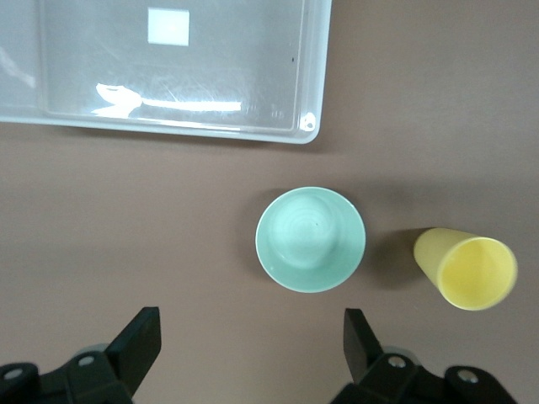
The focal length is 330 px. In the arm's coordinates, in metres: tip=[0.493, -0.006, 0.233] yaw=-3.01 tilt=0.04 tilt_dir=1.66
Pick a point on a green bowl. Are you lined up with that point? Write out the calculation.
Green bowl: pixel (309, 238)
Going straight down, the gripper lands at: (263, 234)
Offset right in the image ≈ 0.055 m
Offset up in the image ≈ -0.010 m
Image right, in the arm's axes = (cos(yaw), sin(yaw)) = (cos(-3.01), sin(-3.01)) = (-0.991, -0.131)
Image up, in the arm's axes = (-sin(yaw), cos(yaw)) = (0.131, -0.991)
Move = offset right * image right + offset up * image up = 0.055 * (-0.991, -0.131) + (-0.010) * (0.131, -0.991) = (-0.056, 0.003) m
Goal = tip + move = (0.493, -0.006) + (-0.056, 0.003) = (0.437, -0.003) m
Distance to move = sqrt((-0.056)^2 + 0.003^2) = 0.056 m
Lined up (within 0.02 m)? 0.056 >= 0.02, so no
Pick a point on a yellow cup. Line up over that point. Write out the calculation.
Yellow cup: pixel (467, 267)
Going straight down, the gripper lands at: (263, 234)
Offset right in the image ≈ 0.233 m
Offset up in the image ≈ -0.040 m
Image right, in the arm's axes = (cos(yaw), sin(yaw)) = (cos(-3.01), sin(-3.01)) = (-0.991, -0.131)
Image up, in the arm's axes = (-sin(yaw), cos(yaw)) = (0.131, -0.991)
Move = offset right * image right + offset up * image up = 0.233 * (-0.991, -0.131) + (-0.040) * (0.131, -0.991) = (-0.236, 0.009) m
Goal = tip + move = (0.493, -0.006) + (-0.236, 0.009) = (0.257, 0.003) m
Distance to move = sqrt((-0.236)^2 + 0.009^2) = 0.236 m
Already lined up (within 0.02 m)? 0.236 >= 0.02, so no
